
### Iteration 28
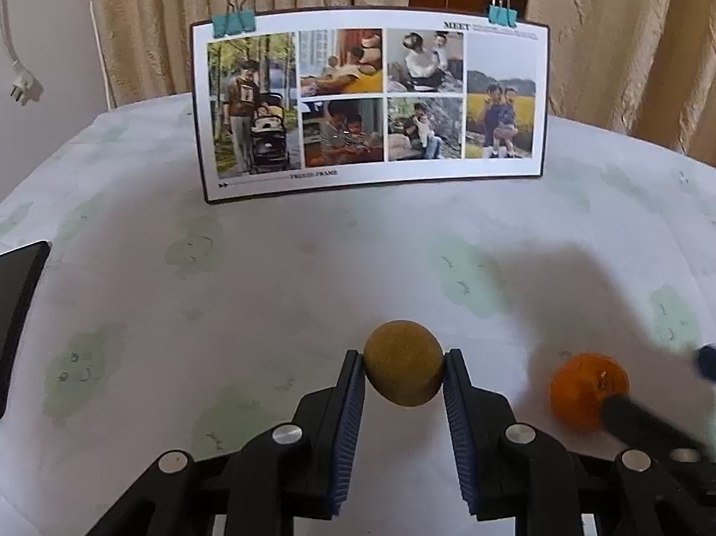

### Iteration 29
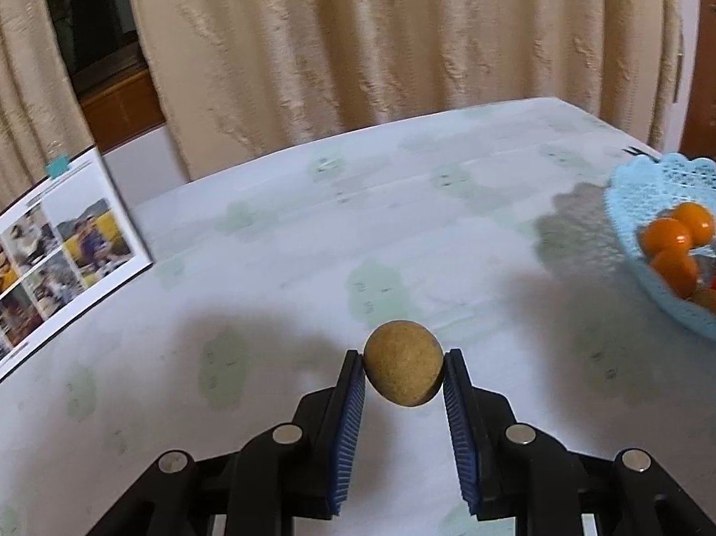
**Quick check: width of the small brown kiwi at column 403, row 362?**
0.024 metres

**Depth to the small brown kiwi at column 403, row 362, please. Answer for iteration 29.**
0.109 metres

